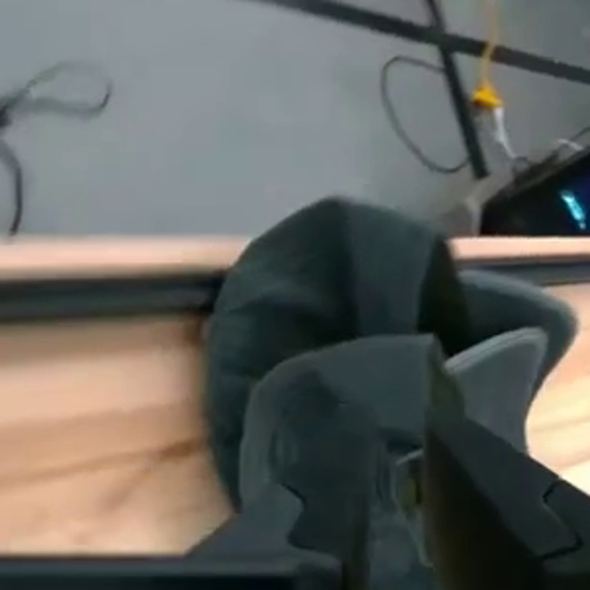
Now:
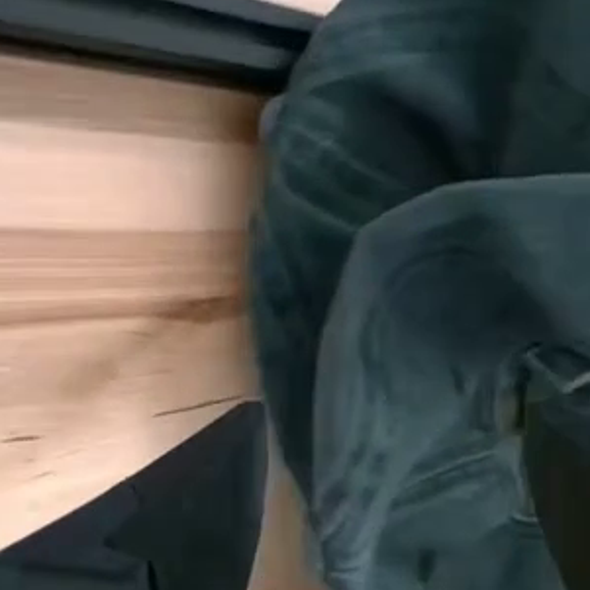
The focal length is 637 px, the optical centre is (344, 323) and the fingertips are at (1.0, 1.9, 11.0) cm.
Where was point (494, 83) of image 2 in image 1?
[333, 289]
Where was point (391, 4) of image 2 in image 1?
[264, 257]
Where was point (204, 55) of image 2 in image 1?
[152, 305]
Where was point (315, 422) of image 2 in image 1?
[243, 508]
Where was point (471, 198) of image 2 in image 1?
[307, 361]
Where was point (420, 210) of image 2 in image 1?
[281, 373]
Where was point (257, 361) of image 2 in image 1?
[219, 476]
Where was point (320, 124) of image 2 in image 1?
[236, 330]
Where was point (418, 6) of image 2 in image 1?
[280, 256]
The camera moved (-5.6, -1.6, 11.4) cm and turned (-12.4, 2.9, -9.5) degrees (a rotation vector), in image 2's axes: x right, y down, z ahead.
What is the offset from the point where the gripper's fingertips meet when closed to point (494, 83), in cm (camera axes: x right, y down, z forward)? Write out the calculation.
Same point in image 1: (333, 289)
Lens distortion: small
With the camera's turn undone = (333, 289) rotated by (12.4, -2.9, 9.5) degrees = (317, 143)
Shift in x = 317 - 494 = -177 px
Pixels from centre = 317 - 344 = -27 px
Depth = (focal length * move right - pixels from centre * move ahead) / shift = (637 * (-5.6) - (-27) * 11.4) / (-177) = (-3567.2 - (-307.8)) / (-177) = -3259.4 / (-177) = 18.4 cm
Right of the camera = (x - centre x) * depth / focal length = (494 - 344) * 18.4 / 637 = 4.3 cm
Down from the camera = (y - centre y) * depth / focal length = (83 - 323) * 18.4 / 637 = -6.9 cm
From the fingertips = (right, down, depth) - fingertips = (4.3, -6.9, 18.4) - (1.0, 1.9, 11.0) = (3.3, -8.8, 7.4) cm
Would the fingertips close on that exact spot? no
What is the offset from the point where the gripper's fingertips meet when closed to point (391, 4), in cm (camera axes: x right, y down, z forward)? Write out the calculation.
Same point in image 1: (264, 257)
Lens distortion: small
With the camera's turn undone = (264, 257) rotated by (12.4, -2.9, 9.5) degrees = (251, 96)
Shift in x = 251 - 391 = -140 px
Pixels from centre = 251 - 344 = -93 px
Depth = (focal length * move right - pixels from centre * move ahead) / shift = (637 * (-5.6) - (-93) * 11.4) / (-140) = (-3567.2 - (-1060.2)) / (-140) = -2507 / (-140) = 17.9 cm
Right of the camera = (x - centre x) * depth / focal length = (391 - 344) * 17.9 / 637 = 1.3 cm
Down from the camera = (y - centre y) * depth / focal length = (4 - 323) * 17.9 / 637 = -9.0 cm
From the fingertips = (right, down, depth) - fingertips = (1.3, -9.0, 17.9) - (1.0, 1.9, 11.0) = (0.3, -10.9, 6.9) cm
Would the fingertips close on that exact spot? no
